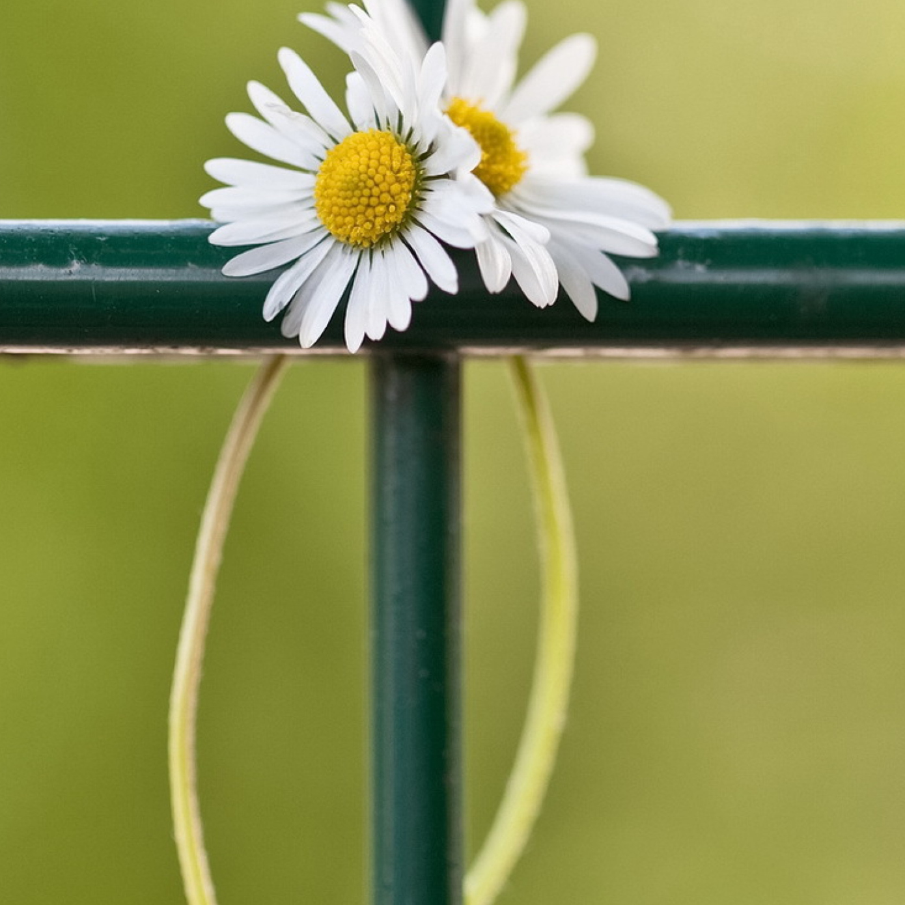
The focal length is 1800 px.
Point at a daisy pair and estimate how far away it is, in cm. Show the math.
Location: (426, 170)
Endpoints: (206, 194), (654, 194)
Span in the image = 654 - 206 = 448 px
True span ≈ 2.5 cm
Depth = focal length · true span / span in the image = 1800 · 2.5 / 448 = 10.0 cm
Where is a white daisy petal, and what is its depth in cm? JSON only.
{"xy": [458, 18], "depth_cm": 11.3}
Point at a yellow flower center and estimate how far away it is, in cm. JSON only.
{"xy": [366, 187], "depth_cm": 9.9}
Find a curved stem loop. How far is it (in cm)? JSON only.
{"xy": [189, 702], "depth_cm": 10.5}
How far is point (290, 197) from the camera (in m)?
0.101
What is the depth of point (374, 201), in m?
0.099
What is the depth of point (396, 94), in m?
0.097
